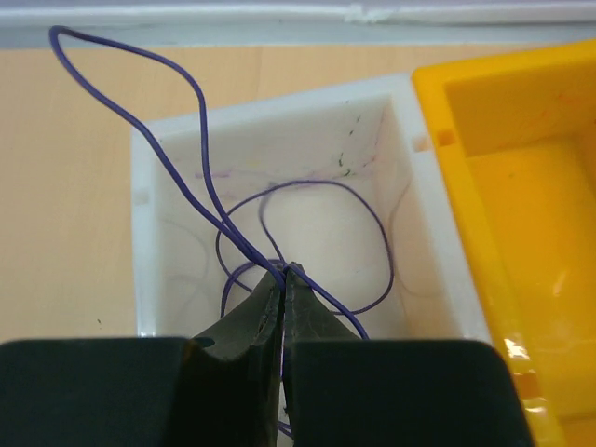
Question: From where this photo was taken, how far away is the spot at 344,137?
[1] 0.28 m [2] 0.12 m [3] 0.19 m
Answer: 3

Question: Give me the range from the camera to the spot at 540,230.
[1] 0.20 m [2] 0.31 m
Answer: 1

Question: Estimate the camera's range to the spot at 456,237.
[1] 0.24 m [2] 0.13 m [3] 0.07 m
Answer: 2

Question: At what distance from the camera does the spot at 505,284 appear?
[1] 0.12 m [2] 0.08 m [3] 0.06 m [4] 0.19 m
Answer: 1

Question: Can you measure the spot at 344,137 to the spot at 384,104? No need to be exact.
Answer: 0.03 m

